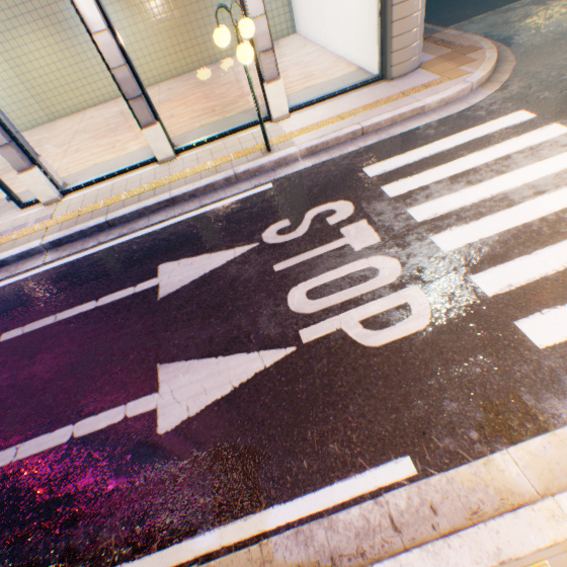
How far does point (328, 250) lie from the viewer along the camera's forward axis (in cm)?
478

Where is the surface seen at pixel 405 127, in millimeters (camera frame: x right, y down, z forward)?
(2480, -3176, 6598)

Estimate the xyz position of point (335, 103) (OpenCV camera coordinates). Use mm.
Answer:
(1234, -4249, 7684)

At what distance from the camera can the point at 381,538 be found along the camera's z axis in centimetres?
251

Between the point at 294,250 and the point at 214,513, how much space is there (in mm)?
3382

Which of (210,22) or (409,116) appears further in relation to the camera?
(210,22)

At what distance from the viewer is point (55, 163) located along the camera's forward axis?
9.62 meters

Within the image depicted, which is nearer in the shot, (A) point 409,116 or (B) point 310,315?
(B) point 310,315

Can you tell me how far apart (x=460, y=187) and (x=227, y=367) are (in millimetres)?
4361

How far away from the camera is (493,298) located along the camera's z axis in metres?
3.66

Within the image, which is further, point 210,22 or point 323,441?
point 210,22

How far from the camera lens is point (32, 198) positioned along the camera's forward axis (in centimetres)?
820

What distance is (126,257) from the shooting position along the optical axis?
5.89 meters

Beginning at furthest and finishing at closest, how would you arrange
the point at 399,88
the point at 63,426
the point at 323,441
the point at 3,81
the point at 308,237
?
the point at 3,81
the point at 399,88
the point at 308,237
the point at 63,426
the point at 323,441

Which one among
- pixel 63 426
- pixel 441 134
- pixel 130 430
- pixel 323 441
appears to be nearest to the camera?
pixel 323 441

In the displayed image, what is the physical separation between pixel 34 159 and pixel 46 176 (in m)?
0.39

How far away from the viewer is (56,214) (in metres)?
7.29

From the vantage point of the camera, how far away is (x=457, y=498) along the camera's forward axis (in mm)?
2566

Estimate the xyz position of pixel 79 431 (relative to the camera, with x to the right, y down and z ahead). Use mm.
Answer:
(-2375, 1729, 3765)

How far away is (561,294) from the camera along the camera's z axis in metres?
3.50

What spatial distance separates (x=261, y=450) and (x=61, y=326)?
389 cm

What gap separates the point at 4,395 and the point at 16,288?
251cm

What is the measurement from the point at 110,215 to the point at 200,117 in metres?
4.40
